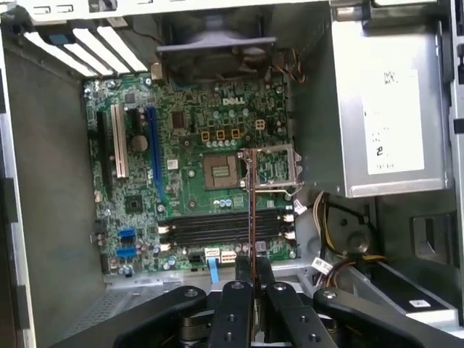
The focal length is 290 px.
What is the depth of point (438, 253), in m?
0.215
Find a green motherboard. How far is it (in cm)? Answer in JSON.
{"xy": [179, 168], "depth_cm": 35.2}
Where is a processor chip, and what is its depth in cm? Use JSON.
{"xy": [220, 167], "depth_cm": 35.1}
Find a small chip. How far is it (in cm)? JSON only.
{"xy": [129, 98], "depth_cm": 34.7}
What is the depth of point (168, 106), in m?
0.349
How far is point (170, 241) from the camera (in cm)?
34.1
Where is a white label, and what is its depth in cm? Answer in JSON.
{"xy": [390, 97], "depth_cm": 21.0}
